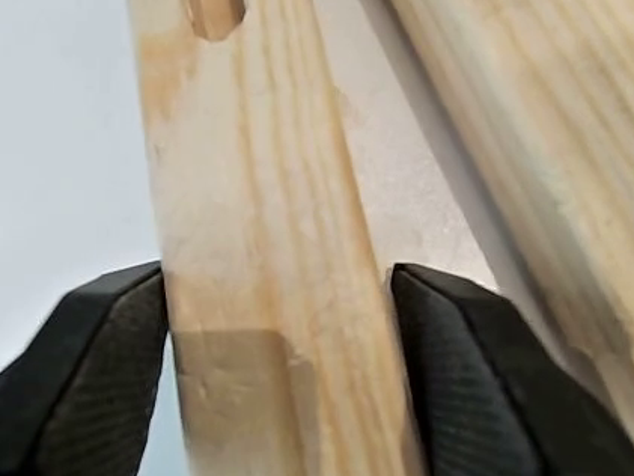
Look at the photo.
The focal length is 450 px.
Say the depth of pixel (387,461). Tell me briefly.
Around 7.3 centimeters.
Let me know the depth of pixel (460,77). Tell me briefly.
Roughly 10.3 centimeters.
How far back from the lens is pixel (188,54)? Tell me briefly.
Estimated at 9.3 centimeters.
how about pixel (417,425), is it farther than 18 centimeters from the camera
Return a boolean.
False
